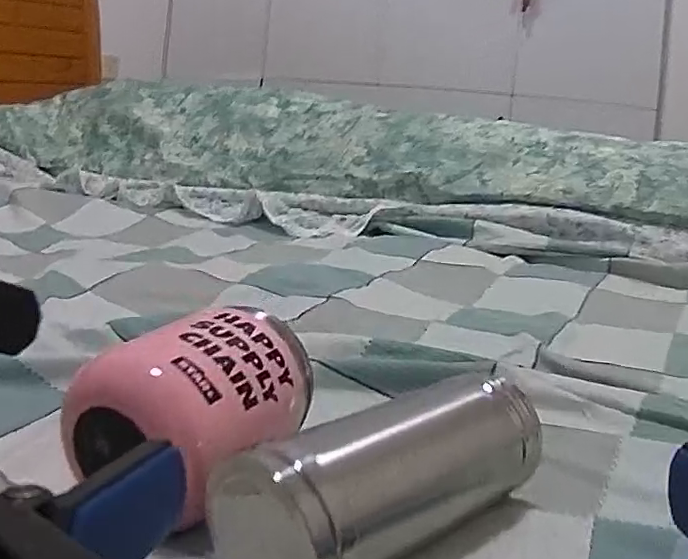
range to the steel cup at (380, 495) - 26.2 cm
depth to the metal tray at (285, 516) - metal tray not visible
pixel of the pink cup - (195, 395)
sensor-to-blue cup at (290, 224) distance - not visible
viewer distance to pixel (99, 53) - 222.0 cm
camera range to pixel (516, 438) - 33.0 cm
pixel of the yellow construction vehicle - not in frame
